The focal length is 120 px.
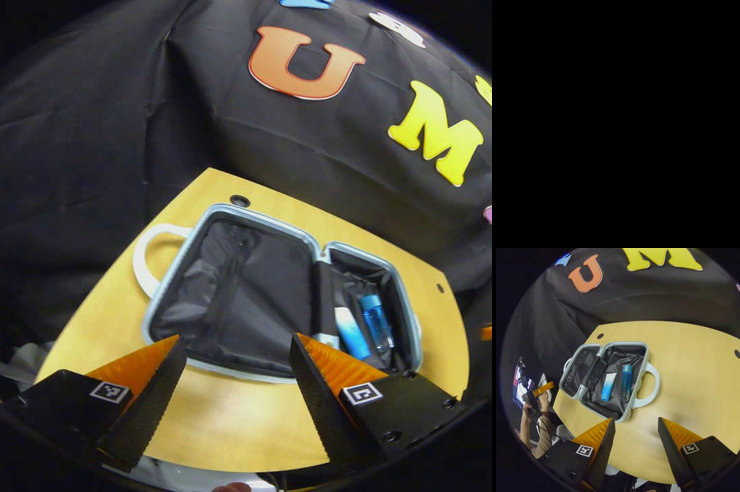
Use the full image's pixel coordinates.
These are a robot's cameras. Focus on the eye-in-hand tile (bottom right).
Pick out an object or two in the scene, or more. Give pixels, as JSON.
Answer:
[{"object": "suitcase", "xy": [642, 373]}]

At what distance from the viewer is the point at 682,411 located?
0.297 metres

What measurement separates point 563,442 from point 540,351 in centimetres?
81.7

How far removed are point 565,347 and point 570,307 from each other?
0.314 meters

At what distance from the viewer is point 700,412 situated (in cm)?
26.5

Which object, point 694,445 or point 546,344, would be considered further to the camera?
point 546,344

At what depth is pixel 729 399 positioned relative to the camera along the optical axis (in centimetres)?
23.0

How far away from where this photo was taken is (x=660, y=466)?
0.747 feet

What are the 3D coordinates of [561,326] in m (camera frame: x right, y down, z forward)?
(-0.345, -0.305, 0.601)

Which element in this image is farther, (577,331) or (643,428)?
(577,331)

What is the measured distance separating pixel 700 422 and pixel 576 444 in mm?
347

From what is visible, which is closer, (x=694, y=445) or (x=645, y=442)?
(x=694, y=445)

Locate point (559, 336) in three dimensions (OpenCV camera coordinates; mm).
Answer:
(-377, -253, 656)

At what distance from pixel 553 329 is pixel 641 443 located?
78.7 centimetres

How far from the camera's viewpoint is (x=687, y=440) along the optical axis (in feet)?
0.254

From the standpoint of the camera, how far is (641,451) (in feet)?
0.954

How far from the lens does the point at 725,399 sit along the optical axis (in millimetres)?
239

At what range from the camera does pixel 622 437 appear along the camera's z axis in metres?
0.340
